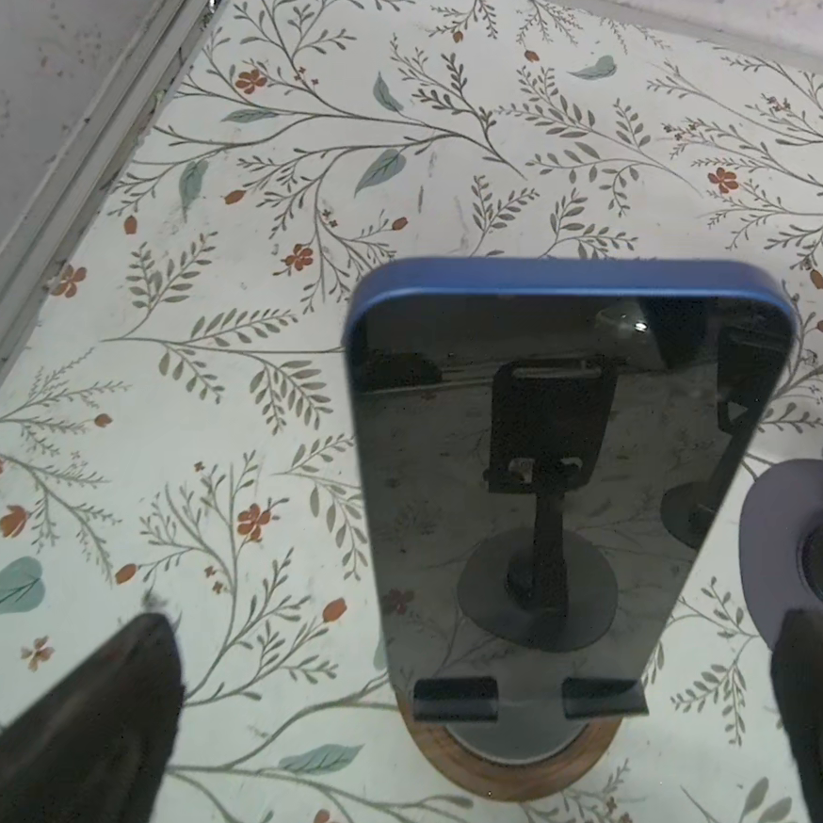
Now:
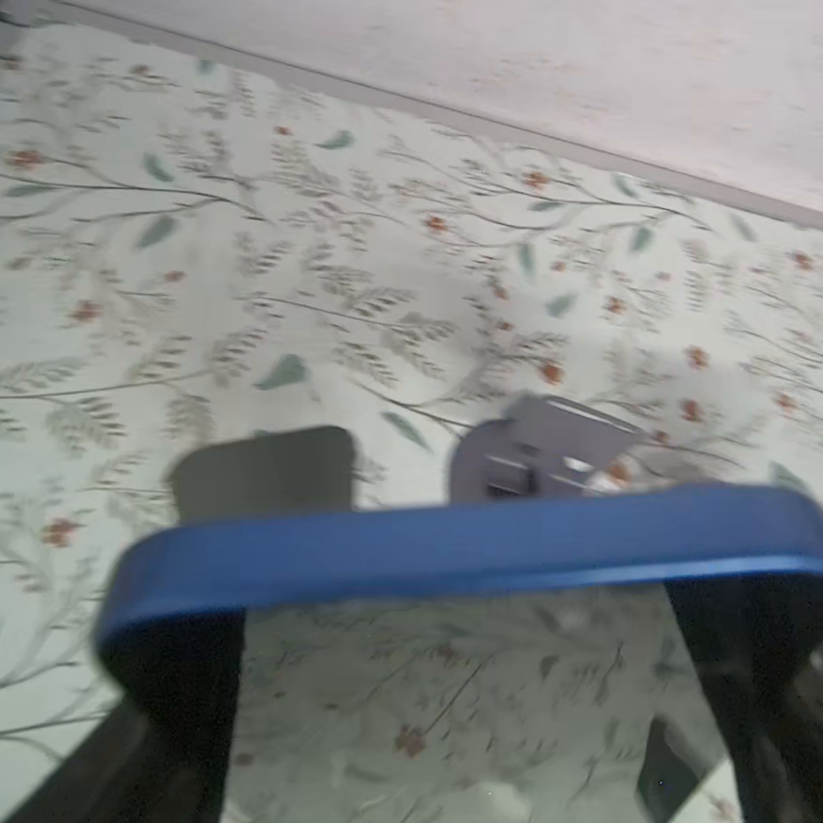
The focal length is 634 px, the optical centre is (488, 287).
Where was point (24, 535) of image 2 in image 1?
[215, 519]
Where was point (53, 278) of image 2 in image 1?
[269, 215]
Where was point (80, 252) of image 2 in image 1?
[299, 188]
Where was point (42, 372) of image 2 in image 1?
[250, 324]
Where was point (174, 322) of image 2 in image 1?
hidden
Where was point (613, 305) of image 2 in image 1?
out of view
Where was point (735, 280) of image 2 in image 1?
out of view
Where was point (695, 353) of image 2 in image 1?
out of view
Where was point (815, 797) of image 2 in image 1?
on the gripper
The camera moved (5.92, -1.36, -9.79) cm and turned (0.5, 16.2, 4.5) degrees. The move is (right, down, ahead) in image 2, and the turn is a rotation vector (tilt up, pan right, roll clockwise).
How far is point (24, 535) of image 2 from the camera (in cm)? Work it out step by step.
Match in image 1: (215, 519)
Lens distortion: small, but non-square pixels can throw off triangulation
Estimated depth ~ 31.8 cm
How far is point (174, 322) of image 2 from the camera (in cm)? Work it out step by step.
Match in image 1: hidden, so can't triangulate
Estimated depth ~ 38.0 cm
